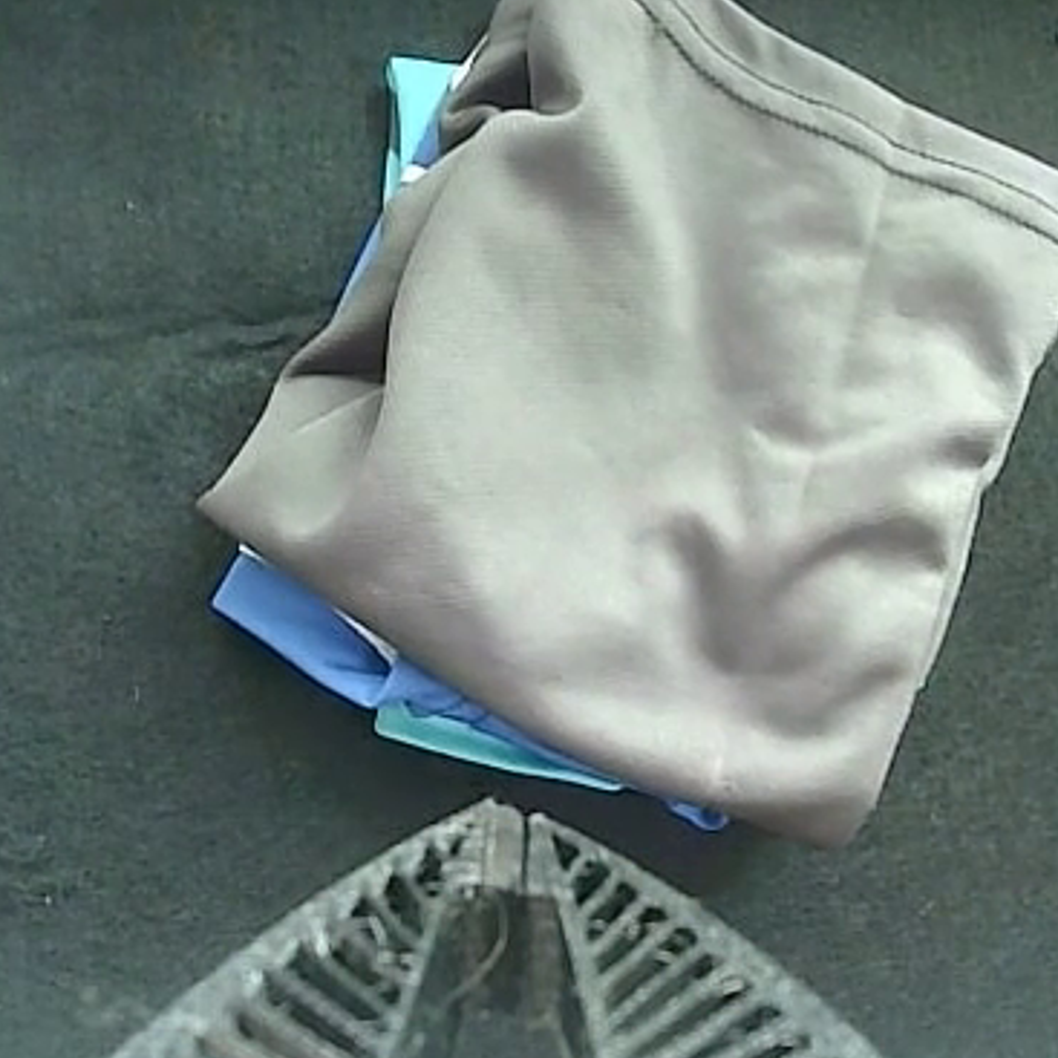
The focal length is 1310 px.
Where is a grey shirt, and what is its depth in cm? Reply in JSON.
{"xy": [707, 436], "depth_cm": 30.0}
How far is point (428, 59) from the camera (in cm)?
34.7
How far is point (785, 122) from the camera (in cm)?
30.3
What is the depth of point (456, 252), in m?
0.289
